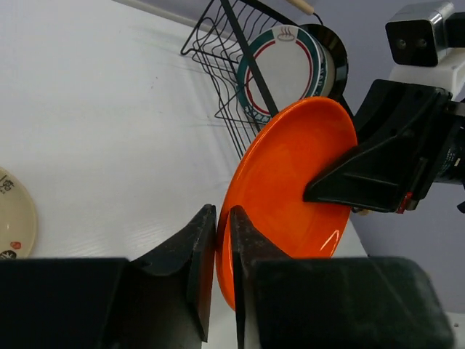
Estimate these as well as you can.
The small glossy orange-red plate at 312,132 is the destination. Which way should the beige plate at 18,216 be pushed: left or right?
right

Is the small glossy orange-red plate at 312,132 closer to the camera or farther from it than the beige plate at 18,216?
closer

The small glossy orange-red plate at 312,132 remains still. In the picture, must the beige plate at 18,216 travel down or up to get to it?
up

